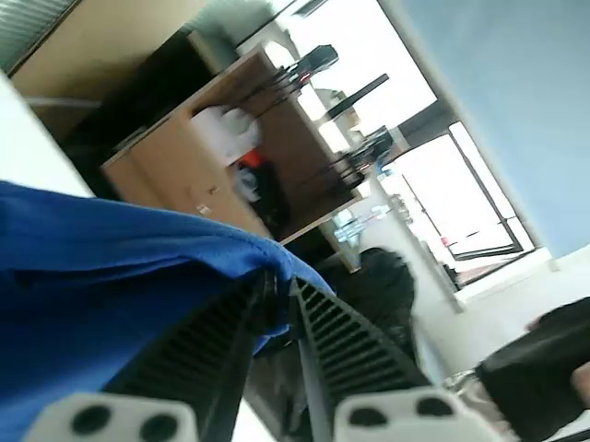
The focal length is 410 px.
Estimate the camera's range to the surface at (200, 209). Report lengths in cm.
172.6 centimeters.
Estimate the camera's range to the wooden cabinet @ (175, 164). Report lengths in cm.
171.5 centimeters.
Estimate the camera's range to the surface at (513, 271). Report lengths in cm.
282.9 centimeters.
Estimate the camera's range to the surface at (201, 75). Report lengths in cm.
209.1 centimeters.
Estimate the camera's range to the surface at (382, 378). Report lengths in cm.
8.7 centimeters.
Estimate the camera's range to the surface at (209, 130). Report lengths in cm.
172.1 centimeters.
